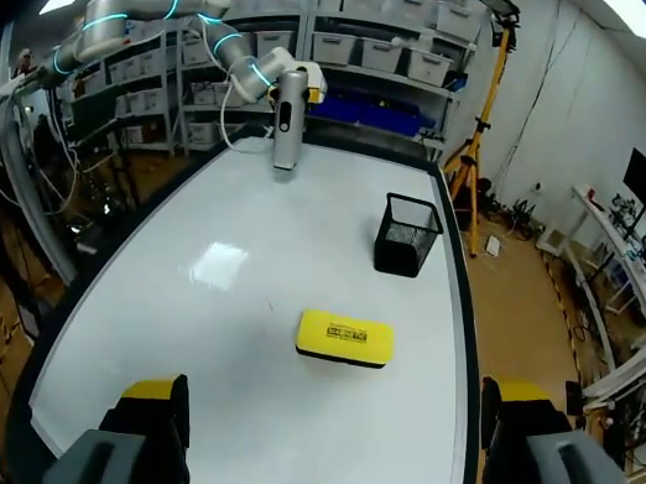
The yellow rectangular block eraser at (327,336) length? Tell me briefly.
11.0 cm, roughly.
What is the distance between the camera and the yellow rectangular block eraser at (327,336)? Tell me briefly.
Somewhere near 28.6 cm.
depth from camera for the basket at (410,229)
Tell me briefly.
It's roughly 32.9 cm from the lens.
